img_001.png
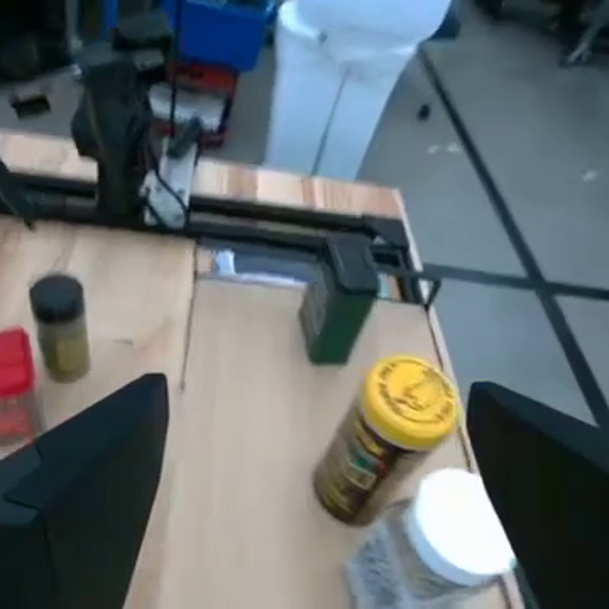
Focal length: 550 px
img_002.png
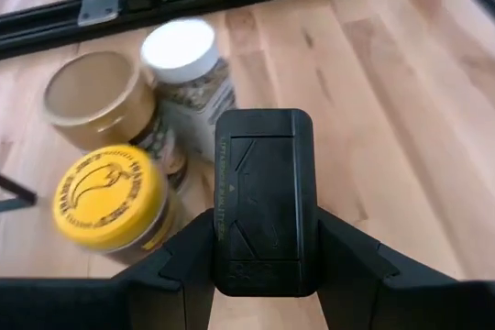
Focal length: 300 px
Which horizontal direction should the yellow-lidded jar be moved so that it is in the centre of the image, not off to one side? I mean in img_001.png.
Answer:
left
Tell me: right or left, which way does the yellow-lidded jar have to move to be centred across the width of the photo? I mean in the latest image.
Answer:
right
